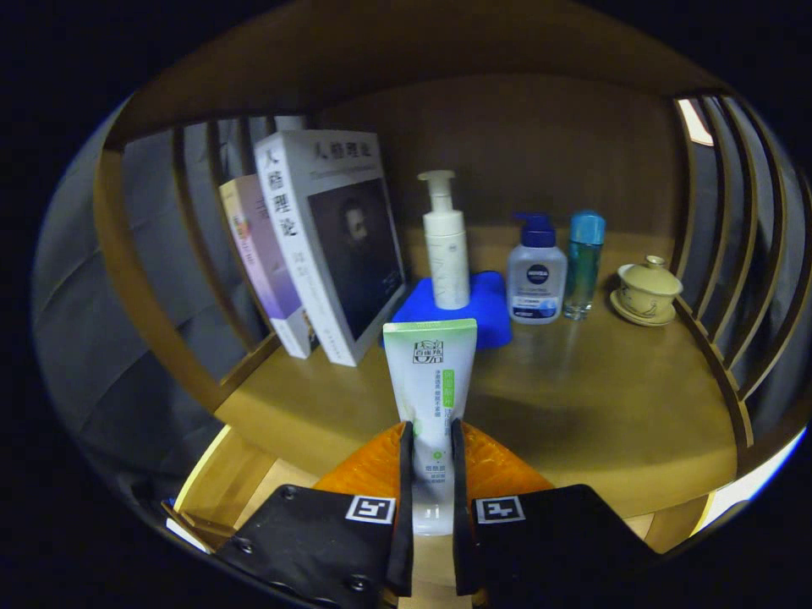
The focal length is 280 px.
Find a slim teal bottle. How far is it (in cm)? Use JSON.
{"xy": [584, 261], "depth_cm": 25.2}
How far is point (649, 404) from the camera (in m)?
0.18
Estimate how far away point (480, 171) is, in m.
0.31
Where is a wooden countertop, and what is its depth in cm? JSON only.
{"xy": [600, 414], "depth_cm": 18.7}
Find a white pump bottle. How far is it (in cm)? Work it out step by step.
Pixel: (445, 241)
Opposite edges: (426, 243), (466, 238)
Size in pixels = sqrt((466 - 426)^2 + (243 - 238)^2) = 40 px
Real size: about 4.3 cm
Distance from the camera = focal length * real size / size in pixels = 280 * 4.3 / 40 = 30.1 cm
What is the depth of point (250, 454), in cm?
23.2
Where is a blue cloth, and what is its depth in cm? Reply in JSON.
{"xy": [487, 309], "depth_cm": 29.5}
